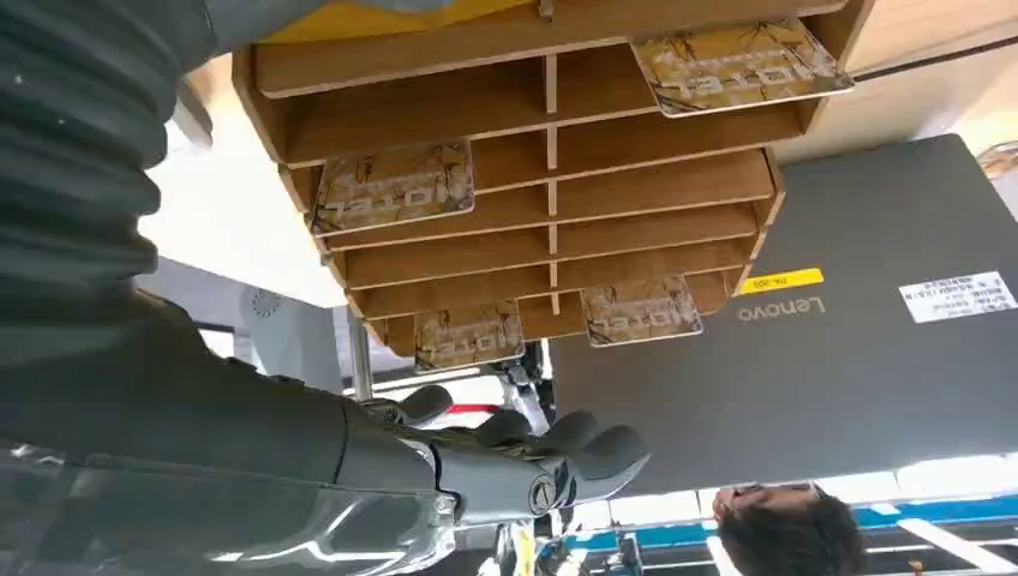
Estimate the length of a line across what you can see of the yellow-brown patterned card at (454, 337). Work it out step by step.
Real span ≈ 5.3 cm
Endpoints: (415, 344), (521, 327)
Span in the image = √((521 − 415)² + (344 − 327)²) = 107 px
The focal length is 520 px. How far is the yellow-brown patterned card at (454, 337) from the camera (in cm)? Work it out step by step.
Depth = focal length × real span / span in the image = 520 × 5.3 / 107 = 25.8 cm
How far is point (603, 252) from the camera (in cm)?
25.6
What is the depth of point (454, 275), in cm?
27.3
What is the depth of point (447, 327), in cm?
26.2
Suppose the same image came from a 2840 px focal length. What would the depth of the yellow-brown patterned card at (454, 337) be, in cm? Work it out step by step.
Depth = focal length × real span / span in the image = 2840 × 5.3 / 107 = 140.7 cm
